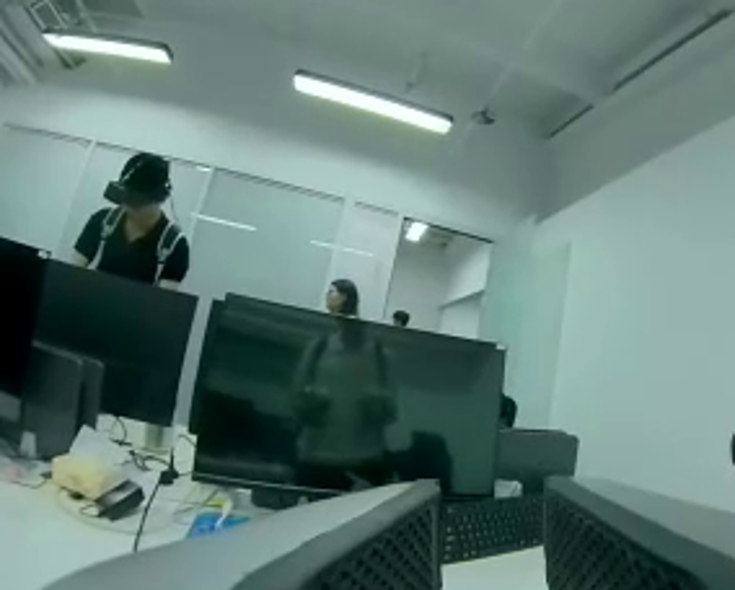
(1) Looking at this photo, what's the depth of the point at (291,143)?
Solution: Estimated at 334.4 cm.
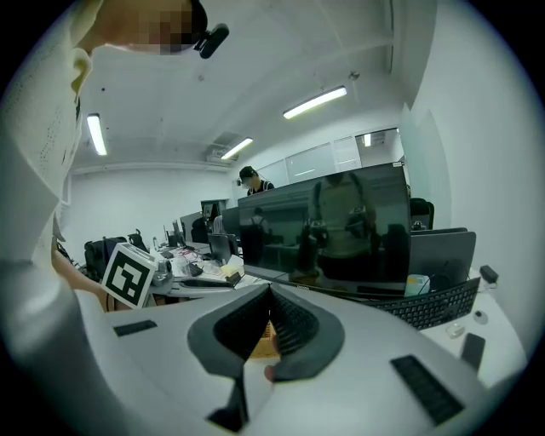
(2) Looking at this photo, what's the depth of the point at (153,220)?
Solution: Estimated at 280.1 cm.
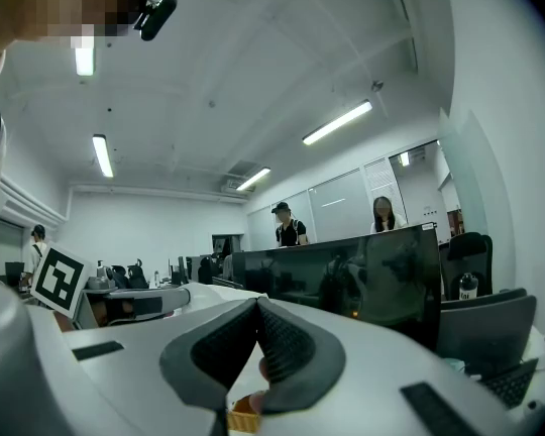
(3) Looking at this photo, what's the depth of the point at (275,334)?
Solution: Estimated at 8.0 cm.
